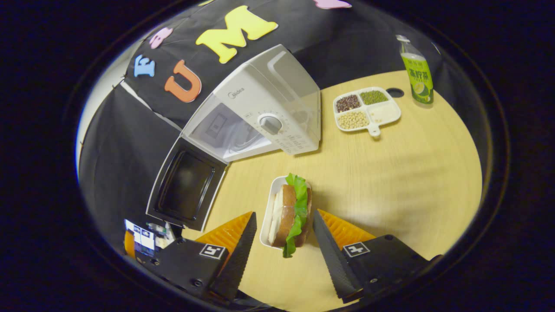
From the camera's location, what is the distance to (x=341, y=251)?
2.58 inches

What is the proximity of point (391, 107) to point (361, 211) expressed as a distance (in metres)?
0.278

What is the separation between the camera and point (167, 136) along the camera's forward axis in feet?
2.362

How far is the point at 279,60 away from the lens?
9.10 inches

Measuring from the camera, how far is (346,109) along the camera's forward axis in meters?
0.325

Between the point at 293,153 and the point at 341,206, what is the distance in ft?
0.566

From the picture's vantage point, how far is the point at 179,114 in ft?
2.640

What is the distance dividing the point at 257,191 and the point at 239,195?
0.076 meters

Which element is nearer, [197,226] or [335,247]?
[335,247]

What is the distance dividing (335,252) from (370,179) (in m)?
0.189

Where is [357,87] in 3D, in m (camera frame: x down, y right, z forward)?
(-0.282, 0.268, 0.364)

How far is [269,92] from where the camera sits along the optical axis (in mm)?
185

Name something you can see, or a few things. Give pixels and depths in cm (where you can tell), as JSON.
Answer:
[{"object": "green bottle", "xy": [416, 71]}, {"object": "counter", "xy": [390, 173], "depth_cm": 18.5}, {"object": "microwave oven", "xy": [269, 112], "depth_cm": 21.8}, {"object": "sandwich", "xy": [288, 212], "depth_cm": 12.1}]

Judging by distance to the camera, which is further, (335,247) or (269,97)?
(269,97)

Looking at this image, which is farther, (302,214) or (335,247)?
(302,214)

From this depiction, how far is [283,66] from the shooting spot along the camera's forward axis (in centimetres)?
23.9

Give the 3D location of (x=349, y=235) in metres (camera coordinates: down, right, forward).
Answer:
(0.069, 0.056, 0.085)

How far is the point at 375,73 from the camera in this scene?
37.1cm
